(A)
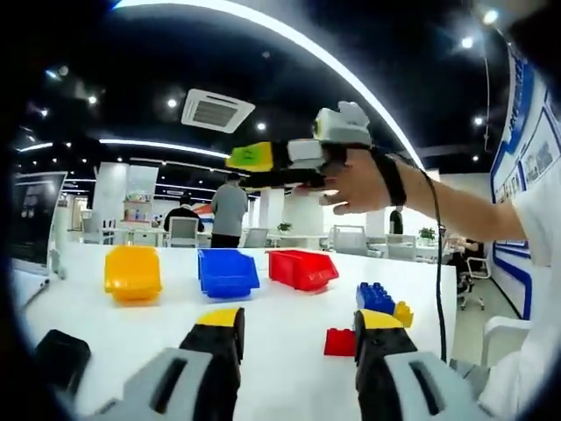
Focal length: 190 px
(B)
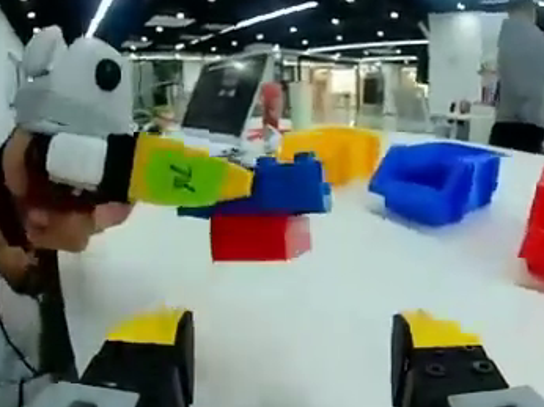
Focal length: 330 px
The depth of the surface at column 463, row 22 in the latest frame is 3814 millimeters.
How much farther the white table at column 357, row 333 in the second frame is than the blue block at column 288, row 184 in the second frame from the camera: 71 millimeters.
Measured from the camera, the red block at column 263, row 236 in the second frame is 131 millimeters away.
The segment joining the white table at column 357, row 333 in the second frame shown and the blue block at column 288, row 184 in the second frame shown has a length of 127 millimeters.
